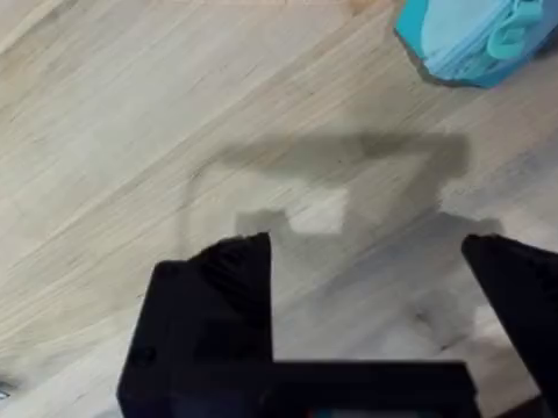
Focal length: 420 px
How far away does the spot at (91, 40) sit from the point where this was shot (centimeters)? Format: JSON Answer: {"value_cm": 31}
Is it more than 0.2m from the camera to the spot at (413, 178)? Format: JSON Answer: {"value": true}
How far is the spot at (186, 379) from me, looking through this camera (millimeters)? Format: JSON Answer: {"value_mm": 113}
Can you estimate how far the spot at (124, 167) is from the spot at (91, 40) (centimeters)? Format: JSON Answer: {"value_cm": 10}
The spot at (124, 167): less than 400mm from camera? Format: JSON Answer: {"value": true}
